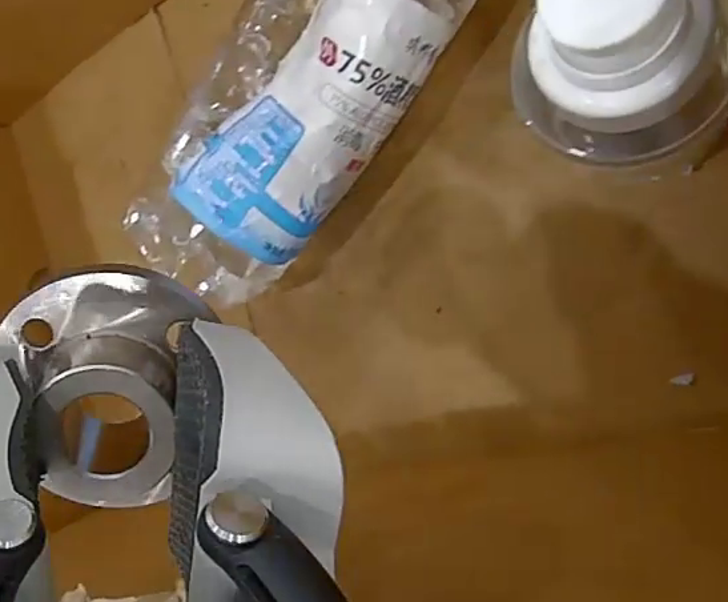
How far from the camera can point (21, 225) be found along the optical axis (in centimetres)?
31.0

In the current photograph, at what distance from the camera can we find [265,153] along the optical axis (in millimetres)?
213

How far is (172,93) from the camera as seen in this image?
0.923 feet

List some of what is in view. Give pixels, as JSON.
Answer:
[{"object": "round metal flange", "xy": [93, 424]}, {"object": "small white-capped bottle", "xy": [616, 60]}, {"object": "clear plastic bottle", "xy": [330, 72]}]

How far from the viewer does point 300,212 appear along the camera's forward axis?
22.5 centimetres

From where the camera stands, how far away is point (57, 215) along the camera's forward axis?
31.6cm

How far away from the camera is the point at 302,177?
218mm

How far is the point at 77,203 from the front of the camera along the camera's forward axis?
1.014 feet

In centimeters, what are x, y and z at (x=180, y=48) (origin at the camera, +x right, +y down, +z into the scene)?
(-8.2, -11.0, 27.7)

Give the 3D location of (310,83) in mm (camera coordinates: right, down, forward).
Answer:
(-19, -67, 207)

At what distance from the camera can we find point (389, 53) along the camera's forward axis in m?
0.20
